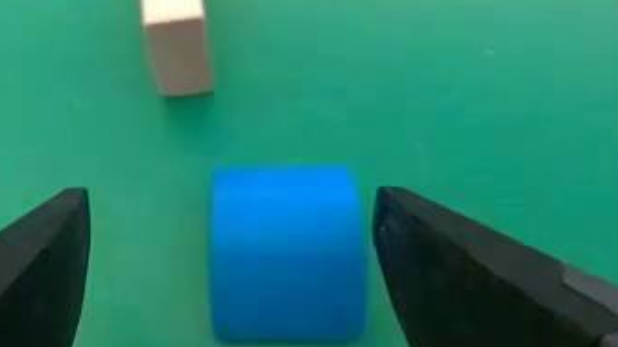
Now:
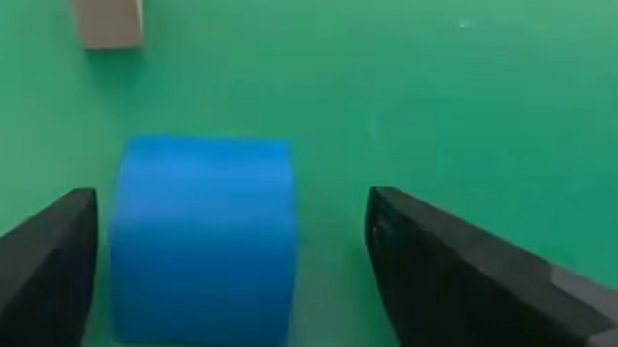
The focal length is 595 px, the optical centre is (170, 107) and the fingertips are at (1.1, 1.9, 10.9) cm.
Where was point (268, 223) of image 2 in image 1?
[334, 236]
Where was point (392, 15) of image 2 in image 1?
[427, 49]
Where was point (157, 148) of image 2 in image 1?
[237, 177]
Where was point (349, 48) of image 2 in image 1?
[394, 81]
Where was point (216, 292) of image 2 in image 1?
[300, 293]
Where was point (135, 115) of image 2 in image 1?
[215, 150]
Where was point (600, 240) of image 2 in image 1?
out of view
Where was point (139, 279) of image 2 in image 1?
[227, 287]
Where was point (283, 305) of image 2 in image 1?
[357, 305]
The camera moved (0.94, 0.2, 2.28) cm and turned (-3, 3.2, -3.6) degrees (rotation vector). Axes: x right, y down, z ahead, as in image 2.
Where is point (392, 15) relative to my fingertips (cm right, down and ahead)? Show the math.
In image 1: (427, 49)
Lens distortion: small
Corrected for the turn = (427, 49) rotated by (3, -3.2, 3.6) degrees = (394, 34)
Disparity in y = 34 - 15 = 19 px
Pixels from centre = 34 - 107 = -73 px
Depth = (focal length * move down - pixels from centre * move ahead) / disparity = (595 * 0.2 - (-73) * 2.28) / 19 = (119 - (-166.44)) / 19 = 285.44 / 19 = 15.0 cm
Right of the camera = (x - centre x) * depth / focal length = (392 - 170) * 15.0 / 595 = 5.6 cm
Down from the camera = (y - centre y) * depth / focal length = (15 - 107) * 15.0 / 595 = -2.3 cm
Offset = (right, down, depth) - fingertips = (5.6, -2.3, 15.0) - (1.1, 1.9, 10.9) = (4.5, -4.2, 4.1) cm
Would the fingertips close on that exact spot? no
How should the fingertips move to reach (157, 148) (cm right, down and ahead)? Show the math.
In image 1: (237, 177)
Lens distortion: small
Corrected for the turn = (237, 177) rotated by (3, -3.2, 3.6) degrees = (200, 148)
Disparity in x = 200 - 157 = 43 px
Pixels from centre = 200 - 170 = 30 px
Depth = (focal length * move right - pixels from centre * move ahead) / disparity = (595 * 0.94 - 30 * 2.28) / 43 = (559.3 - 68.4) / 43 = 490.9 / 43 = 11.4 cm
Right of the camera = (x - centre x) * depth / focal length = (157 - 170) * 11.4 / 595 = -0.2 cm
Down from the camera = (y - centre y) * depth / focal length = (148 - 107) * 11.4 / 595 = 0.8 cm
Offset = (right, down, depth) - fingertips = (-0.2, 0.8, 11.4) - (1.1, 1.9, 10.9) = (-1.3, -1.1, 0.5) cm
Would the fingertips close on that exact spot? maybe
